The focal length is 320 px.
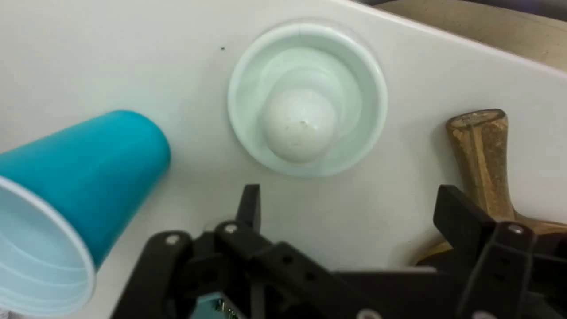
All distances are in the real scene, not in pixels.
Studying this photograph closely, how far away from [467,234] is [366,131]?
10.6 centimetres

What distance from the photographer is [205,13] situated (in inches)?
8.19

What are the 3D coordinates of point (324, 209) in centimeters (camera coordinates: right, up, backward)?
(3.2, -4.0, -26.7)

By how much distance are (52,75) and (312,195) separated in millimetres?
218

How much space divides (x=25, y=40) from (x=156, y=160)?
0.127 metres

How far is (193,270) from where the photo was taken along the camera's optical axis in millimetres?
109

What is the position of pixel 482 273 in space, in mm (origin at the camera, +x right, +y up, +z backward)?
(52, -30, -86)

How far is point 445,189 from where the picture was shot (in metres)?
0.150

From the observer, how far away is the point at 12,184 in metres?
0.141

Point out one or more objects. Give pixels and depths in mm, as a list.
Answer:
- counter [191,44]: 218 mm
- white dish [306,119]: 165 mm

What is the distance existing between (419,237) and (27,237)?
26.9 cm

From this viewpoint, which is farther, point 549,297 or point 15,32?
point 15,32

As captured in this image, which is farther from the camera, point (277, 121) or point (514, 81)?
point (514, 81)

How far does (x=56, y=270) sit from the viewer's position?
188mm

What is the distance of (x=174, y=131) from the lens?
0.253 m

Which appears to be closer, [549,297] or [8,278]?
[549,297]

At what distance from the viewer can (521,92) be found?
20.1 centimetres

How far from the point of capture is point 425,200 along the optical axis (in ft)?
0.821
